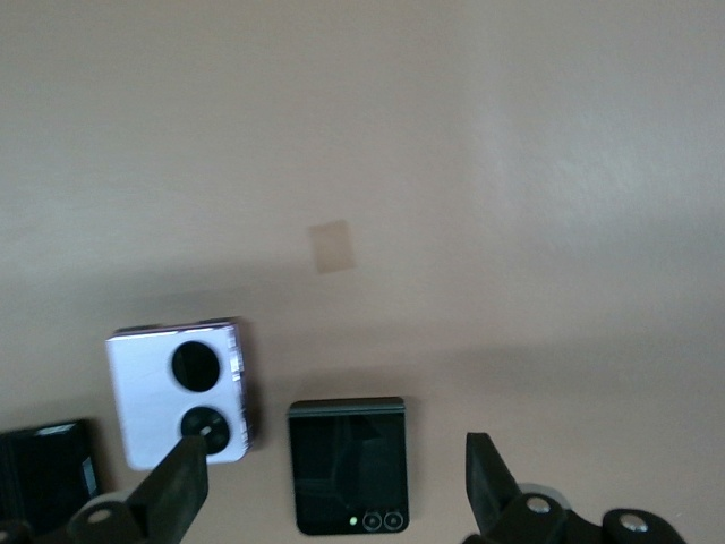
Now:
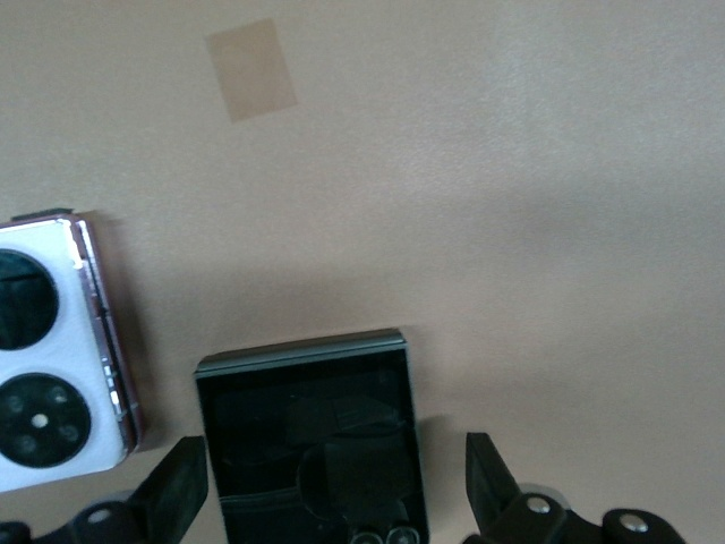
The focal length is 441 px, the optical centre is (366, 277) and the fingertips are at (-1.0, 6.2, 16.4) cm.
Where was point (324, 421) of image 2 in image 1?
[355, 447]
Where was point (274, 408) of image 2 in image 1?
[328, 437]
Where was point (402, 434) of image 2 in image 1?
[398, 458]
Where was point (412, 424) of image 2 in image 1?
[404, 453]
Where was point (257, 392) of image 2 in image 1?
[321, 427]
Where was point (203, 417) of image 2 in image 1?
[290, 437]
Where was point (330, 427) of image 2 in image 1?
[358, 451]
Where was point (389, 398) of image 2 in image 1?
[392, 437]
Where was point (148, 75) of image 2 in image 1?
[274, 246]
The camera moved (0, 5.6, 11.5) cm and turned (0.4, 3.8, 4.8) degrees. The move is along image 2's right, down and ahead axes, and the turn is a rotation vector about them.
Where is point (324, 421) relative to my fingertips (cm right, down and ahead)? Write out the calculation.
Match in image 1: (355, 447)
Lens distortion: small
Corrected for the turn = (355, 447) rotated by (-0.4, -3.8, -4.8) degrees = (340, 453)
Parallax in y = 453 - 421 = 32 px
Pixels from centre = 453 - 277 = 176 px
Depth = (focal length · move down - pixels from centre · move ahead) / parallax = (441 · 5.6 - 176 · 11.5) / 32 = (2469.6 - 2024) / 32 = 445.6 / 32 = 13.9 cm
Right of the camera = (x - centre x) · depth / focal length = (324 - 366) · 13.9 / 441 = -1.3 cm
Down from the camera = (y - centre y) · depth / focal length = (421 - 277) · 13.9 / 441 = 4.5 cm
Offset = (right, down, depth) - fingertips = (-1.3, 4.5, 13.9) - (-1.0, 6.2, 16.4) = (-0.3, -1.7, -2.5) cm
Between the fingers? maybe
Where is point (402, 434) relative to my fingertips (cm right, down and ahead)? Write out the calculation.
Match in image 1: (398, 458)
Lens distortion: small
Corrected for the turn = (398, 458) rotated by (-0.4, -3.8, -4.8) degrees = (384, 459)
Parallax in y = 459 - 434 = 25 px
Pixels from centre = 459 - 277 = 182 px
Depth = (focal length · move down - pixels from centre · move ahead) / parallax = (441 · 5.6 - 182 · 11.5) / 25 = (2469.6 - 2093) / 25 = 376.6 / 25 = 15.1 cm
Right of the camera = (x - centre x) · depth / focal length = (402 - 366) · 15.1 / 441 = 1.2 cm
Down from the camera = (y - centre y) · depth / focal length = (434 - 277) · 15.1 / 441 = 5.4 cm
Offset = (right, down, depth) - fingertips = (1.2, 5.4, 15.1) - (-1.0, 6.2, 16.4) = (2.2, -0.8, -1.3) cm
Between the fingers? maybe
